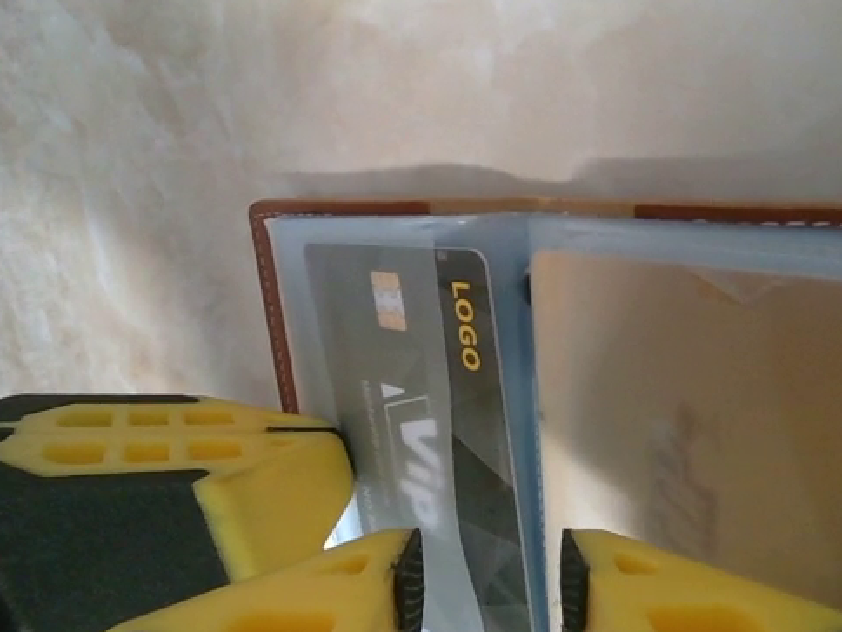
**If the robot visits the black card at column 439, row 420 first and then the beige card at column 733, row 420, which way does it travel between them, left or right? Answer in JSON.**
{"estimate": "right"}

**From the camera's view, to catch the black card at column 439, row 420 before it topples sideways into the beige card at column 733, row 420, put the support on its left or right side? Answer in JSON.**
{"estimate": "right"}

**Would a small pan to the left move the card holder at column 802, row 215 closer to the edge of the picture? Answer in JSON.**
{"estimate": "yes"}

